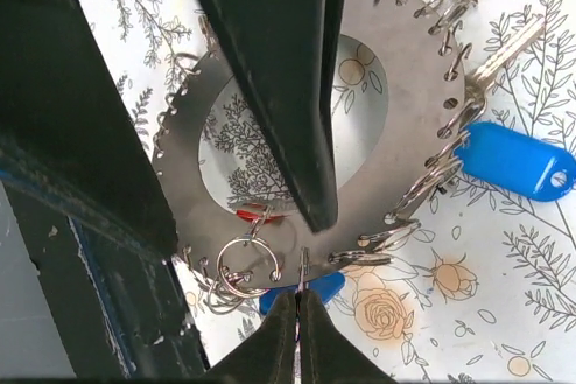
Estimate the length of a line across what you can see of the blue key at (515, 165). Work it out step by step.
Physical size ≈ 2.1 cm
Opposite edges: (507, 188), (527, 136)
Apparent size = √((527 − 507)² + (188 − 136)²) = 56 px
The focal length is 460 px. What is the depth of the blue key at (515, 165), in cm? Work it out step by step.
Depth = focal length × physical size / apparent size = 460 × 2.1 / 56 = 17.2 cm
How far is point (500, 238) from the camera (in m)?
0.194
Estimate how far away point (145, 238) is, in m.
0.108
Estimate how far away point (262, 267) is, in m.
0.165
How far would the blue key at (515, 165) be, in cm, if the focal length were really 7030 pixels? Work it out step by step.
Depth = focal length × physical size / apparent size = 7030 × 2.1 / 56 = 263.6 cm
